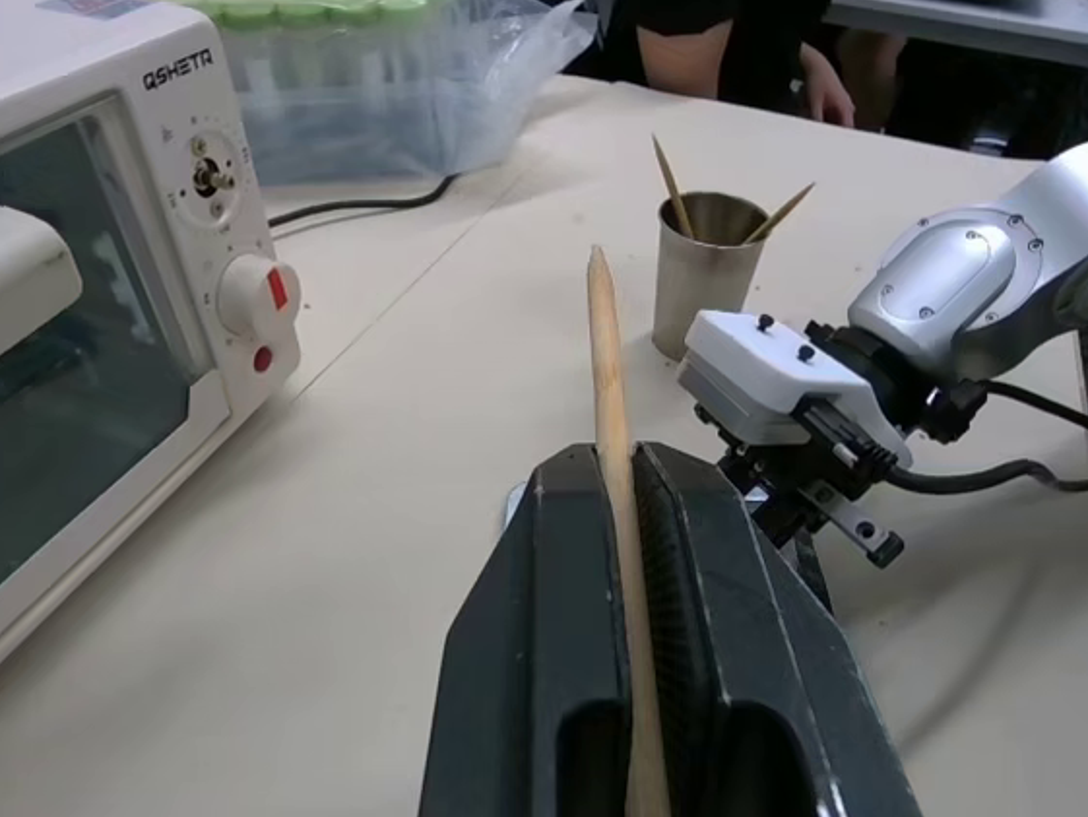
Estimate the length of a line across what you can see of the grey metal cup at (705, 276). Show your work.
True size ≈ 5.1 cm
Opposite edges: (659, 274), (752, 279)
Size in pixels = √((752 - 659)² + (279 - 274)²) = 93 px
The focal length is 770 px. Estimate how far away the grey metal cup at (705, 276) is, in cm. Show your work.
Distance = focal length × true size / size in pixels = 770 × 5.1 / 93 = 42.2 cm
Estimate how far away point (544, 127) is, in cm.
70.1
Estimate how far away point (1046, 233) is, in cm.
27.6
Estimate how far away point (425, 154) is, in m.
0.577
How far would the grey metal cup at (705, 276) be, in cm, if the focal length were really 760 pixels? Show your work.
Distance = focal length × true size / size in pixels = 760 × 5.1 / 93 = 41.7 cm
